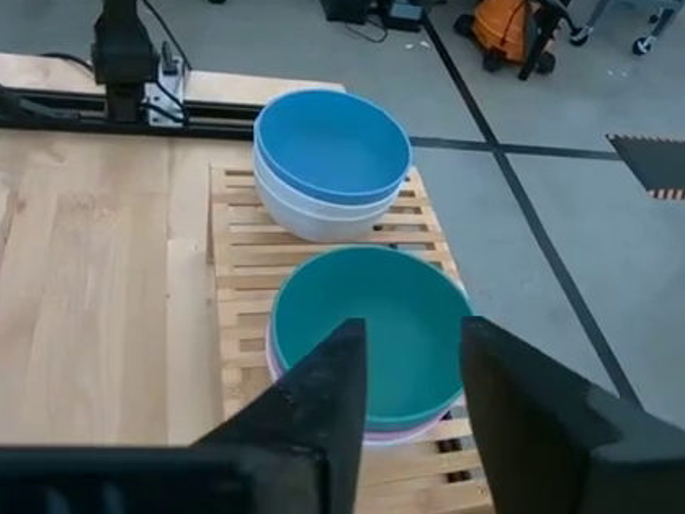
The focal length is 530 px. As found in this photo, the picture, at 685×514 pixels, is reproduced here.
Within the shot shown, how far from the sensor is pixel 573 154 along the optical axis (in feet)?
8.702

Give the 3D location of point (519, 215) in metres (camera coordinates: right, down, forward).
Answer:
(0.760, -0.179, 2.261)

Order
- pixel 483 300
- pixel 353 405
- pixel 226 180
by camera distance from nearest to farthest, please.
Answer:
pixel 353 405, pixel 226 180, pixel 483 300

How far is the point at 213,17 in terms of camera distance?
2753 mm

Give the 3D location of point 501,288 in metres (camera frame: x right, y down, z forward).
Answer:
(0.592, 0.118, 1.968)

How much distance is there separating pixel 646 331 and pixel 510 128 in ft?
3.950

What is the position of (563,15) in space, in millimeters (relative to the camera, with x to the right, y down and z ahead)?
(1096, -1196, 2577)

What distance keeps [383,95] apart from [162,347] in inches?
87.63

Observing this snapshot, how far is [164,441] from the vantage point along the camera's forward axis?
21.99 inches

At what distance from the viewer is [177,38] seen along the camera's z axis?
2561mm

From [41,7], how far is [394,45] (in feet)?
5.742

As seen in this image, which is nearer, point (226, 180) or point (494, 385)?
point (494, 385)

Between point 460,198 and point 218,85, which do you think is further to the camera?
point 460,198

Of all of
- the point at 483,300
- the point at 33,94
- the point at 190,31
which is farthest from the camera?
the point at 190,31

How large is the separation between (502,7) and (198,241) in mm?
2760

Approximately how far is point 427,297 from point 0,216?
57.4cm

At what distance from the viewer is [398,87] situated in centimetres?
269.2

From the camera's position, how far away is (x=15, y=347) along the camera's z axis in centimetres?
58.8

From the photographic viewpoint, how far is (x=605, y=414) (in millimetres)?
65

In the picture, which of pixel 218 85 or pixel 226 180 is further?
pixel 218 85

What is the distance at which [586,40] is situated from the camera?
3.507 meters

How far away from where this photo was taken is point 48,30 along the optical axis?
2.306m
